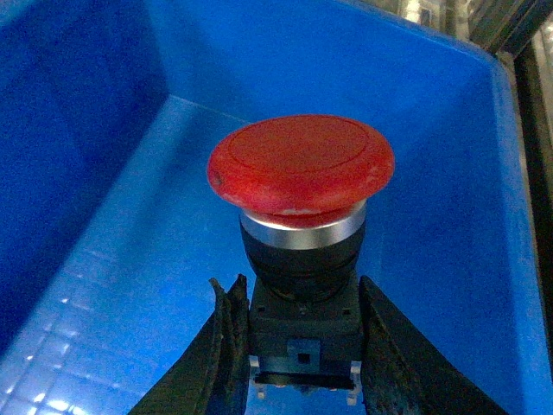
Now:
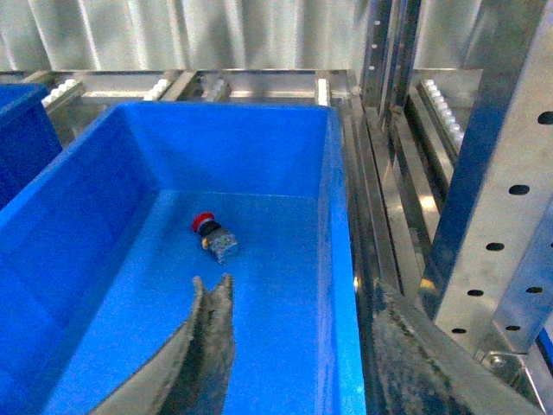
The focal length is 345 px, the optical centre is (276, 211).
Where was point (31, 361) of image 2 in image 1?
out of view
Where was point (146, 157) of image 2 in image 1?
[158, 38]
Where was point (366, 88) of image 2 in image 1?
[484, 10]
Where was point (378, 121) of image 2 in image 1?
hidden
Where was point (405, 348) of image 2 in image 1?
on the gripper
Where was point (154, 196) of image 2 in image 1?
[159, 101]
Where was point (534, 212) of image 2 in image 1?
out of view
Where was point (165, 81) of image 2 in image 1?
out of view
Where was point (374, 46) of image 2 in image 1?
out of view
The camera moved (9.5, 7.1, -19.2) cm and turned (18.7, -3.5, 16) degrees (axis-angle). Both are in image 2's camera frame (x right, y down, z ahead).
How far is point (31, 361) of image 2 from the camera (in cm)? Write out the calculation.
In image 1: out of view, so can't triangulate
Depth ≈ 36.8 cm
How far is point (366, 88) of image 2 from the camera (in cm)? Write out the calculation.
In image 1: (484, 10)
Lens distortion: small
With the camera's turn undone = (484, 10) rotated by (-18.7, 3.5, -16) degrees = (439, 91)
Shift in x = 439 - 366 = 73 px
Pixels from centre = 439 - 276 = 163 px
Depth = (focal length · move right - pixels from centre · move ahead) / shift = (345 · 9.5 - 163 · (-19.2)) / 73 = (3277.5 - (-3129.6)) / 73 = 6407.1 / 73 = 87.8 cm
